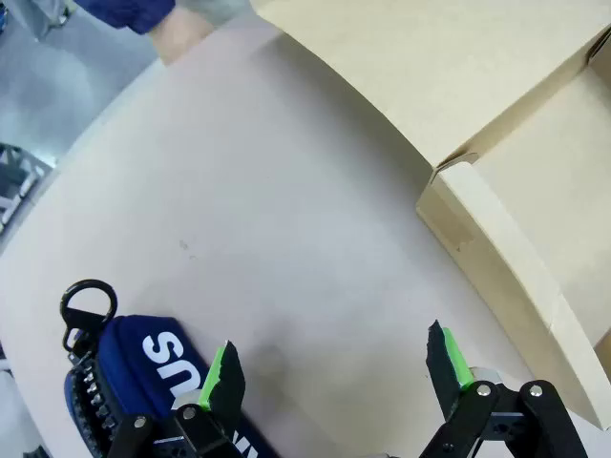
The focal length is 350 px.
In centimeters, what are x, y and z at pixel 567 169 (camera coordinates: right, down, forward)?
(21.2, -5.3, 22.0)

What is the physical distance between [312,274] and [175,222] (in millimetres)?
120

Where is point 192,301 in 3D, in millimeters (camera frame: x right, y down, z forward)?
(-88, 53, 257)

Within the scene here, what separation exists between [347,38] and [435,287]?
0.573ft

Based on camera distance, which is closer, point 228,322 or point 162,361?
point 162,361

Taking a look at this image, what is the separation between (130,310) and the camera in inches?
10.47

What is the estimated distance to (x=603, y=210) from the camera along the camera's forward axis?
0.209m

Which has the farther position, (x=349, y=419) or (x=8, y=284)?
(x=8, y=284)

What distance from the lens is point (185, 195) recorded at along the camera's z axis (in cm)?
27.0

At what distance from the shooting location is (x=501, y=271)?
0.518 ft

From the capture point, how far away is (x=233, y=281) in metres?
0.253

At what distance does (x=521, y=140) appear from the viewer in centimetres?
23.0

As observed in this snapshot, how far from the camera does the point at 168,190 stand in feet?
0.900

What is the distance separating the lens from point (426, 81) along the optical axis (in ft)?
0.550

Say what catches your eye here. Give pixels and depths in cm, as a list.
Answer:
- pouch [144, 366]: 18.6 cm
- box [506, 239]: 14.7 cm

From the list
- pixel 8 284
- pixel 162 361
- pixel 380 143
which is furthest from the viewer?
pixel 8 284

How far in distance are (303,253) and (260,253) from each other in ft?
0.106

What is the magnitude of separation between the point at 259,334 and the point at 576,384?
0.695 ft
